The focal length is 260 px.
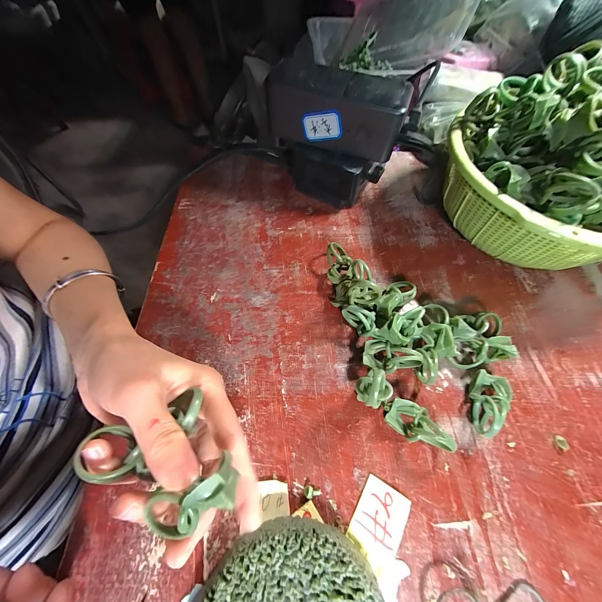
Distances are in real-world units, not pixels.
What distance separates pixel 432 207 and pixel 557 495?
0.270m

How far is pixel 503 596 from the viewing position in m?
0.150

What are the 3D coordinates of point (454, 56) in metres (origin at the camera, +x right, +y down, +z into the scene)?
(0.206, -0.327, 0.342)

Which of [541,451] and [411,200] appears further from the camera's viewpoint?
[411,200]

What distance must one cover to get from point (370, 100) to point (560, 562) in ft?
1.152

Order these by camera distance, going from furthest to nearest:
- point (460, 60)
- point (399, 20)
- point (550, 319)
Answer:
point (399, 20) > point (460, 60) > point (550, 319)

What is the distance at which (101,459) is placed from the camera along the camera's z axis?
0.125 metres

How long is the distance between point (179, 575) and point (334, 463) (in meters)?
0.111

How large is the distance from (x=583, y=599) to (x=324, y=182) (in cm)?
36.4

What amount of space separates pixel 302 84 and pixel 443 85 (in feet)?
0.664

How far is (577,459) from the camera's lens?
0.602 ft

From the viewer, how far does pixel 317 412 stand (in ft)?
0.636

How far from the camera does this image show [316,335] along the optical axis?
8.76 inches

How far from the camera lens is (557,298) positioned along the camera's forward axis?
0.245 meters

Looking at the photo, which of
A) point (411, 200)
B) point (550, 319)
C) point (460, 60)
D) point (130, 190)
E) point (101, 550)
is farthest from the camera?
point (130, 190)

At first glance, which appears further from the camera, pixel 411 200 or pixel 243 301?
pixel 411 200

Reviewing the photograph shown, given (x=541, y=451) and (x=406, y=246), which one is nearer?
(x=541, y=451)

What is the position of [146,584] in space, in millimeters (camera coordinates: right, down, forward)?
(-90, 165, 149)

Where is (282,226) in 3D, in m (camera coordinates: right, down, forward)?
(-0.020, -0.081, 0.279)

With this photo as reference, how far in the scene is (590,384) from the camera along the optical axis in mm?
209

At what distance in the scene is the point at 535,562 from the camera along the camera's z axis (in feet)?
0.518

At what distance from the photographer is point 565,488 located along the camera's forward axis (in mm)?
175

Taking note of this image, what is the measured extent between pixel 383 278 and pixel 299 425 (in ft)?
0.514
